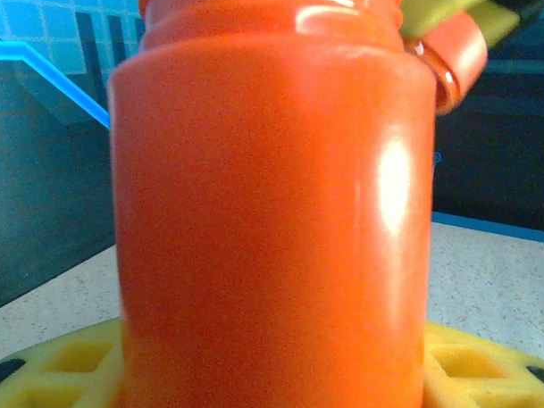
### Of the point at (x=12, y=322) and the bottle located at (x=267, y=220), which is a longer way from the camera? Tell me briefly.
Looks like the point at (x=12, y=322).

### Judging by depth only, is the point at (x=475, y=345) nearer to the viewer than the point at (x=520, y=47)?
Yes

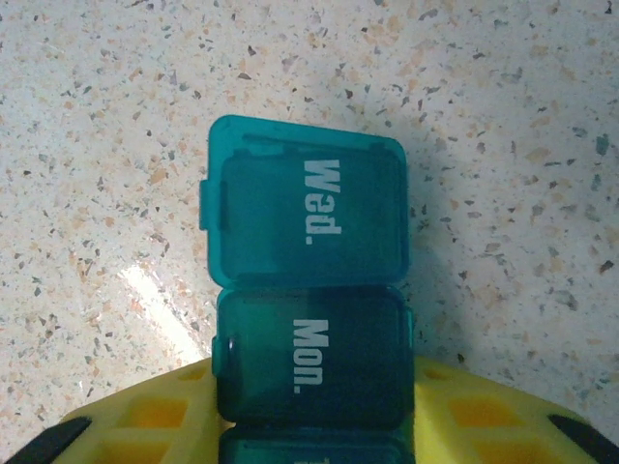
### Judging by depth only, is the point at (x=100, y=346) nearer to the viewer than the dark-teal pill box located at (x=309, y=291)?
No

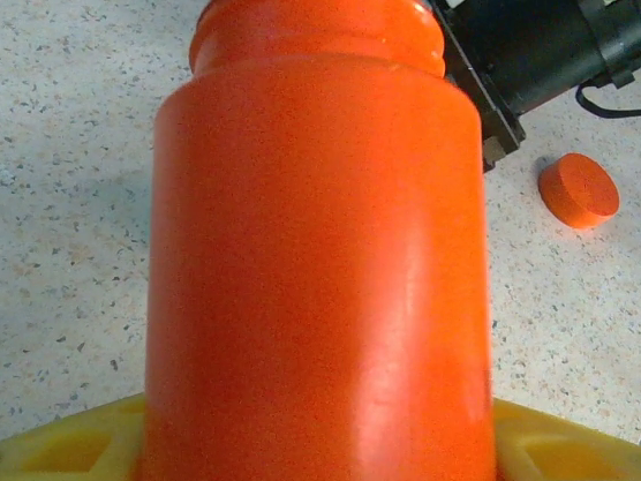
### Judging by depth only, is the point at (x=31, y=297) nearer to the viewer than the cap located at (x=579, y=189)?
Yes

